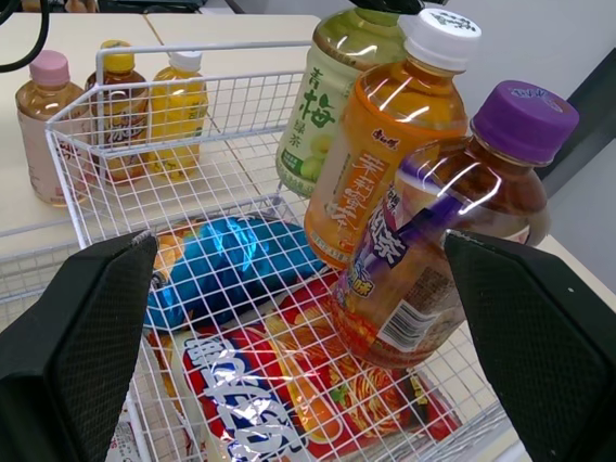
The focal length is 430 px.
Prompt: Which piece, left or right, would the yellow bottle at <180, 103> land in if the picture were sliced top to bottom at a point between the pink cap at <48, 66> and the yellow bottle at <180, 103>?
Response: right

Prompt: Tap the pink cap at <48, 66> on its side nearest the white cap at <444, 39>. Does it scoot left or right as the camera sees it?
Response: left

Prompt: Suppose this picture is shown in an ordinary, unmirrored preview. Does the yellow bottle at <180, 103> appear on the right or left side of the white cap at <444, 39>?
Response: left

